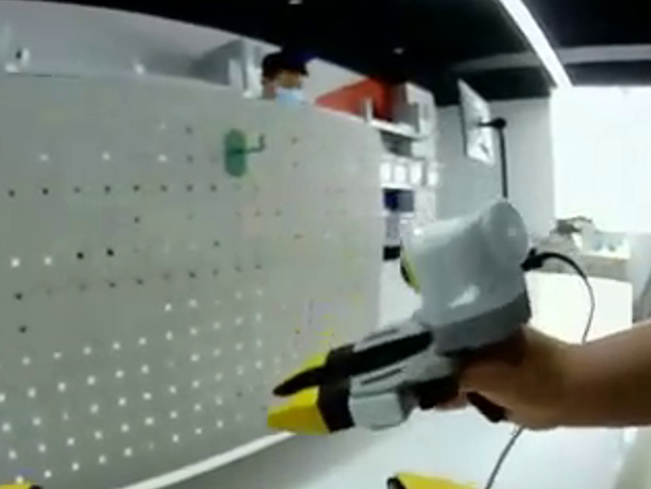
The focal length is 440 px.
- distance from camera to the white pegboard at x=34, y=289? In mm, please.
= 269
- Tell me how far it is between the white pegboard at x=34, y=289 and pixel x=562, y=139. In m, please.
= 5.587
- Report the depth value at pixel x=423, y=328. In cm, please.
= 28.9
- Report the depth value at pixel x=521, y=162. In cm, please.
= 499.4
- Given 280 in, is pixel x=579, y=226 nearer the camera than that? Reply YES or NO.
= YES
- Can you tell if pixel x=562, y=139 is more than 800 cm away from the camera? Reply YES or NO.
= NO
